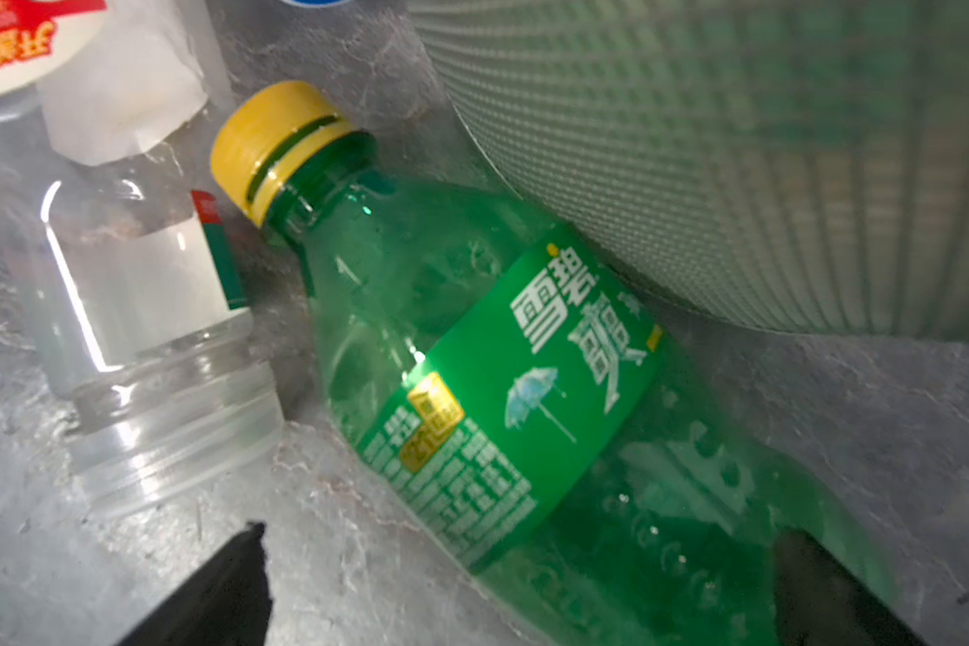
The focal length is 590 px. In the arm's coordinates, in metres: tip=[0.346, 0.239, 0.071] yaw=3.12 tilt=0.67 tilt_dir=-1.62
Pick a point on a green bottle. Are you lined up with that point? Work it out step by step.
Green bottle: pixel (528, 409)
Spot straight below the gripper: (527, 496)
Offset right in the picture ~ -0.003 m
Offset up in the picture ~ 0.025 m
Picture right, in the arm's axes = (cos(yaw), sin(yaw)) = (cos(3.12), sin(3.12)) = (-1.000, 0.022)
Picture up, in the arm's axes = (-sin(yaw), cos(yaw)) = (-0.022, -1.000)
Move = offset right * picture right + offset up * picture up = -0.003 * (-1.000, 0.022) + 0.025 * (-0.022, -1.000) = (0.002, -0.025) m
New position = tip + move = (0.346, 0.239) + (0.002, -0.025) = (0.348, 0.214) m
Length of the move = sqrt(0.002**2 + (-0.025)**2) = 0.025 m
Lined up (within 0.02 m)? 0.025 >= 0.02, so no
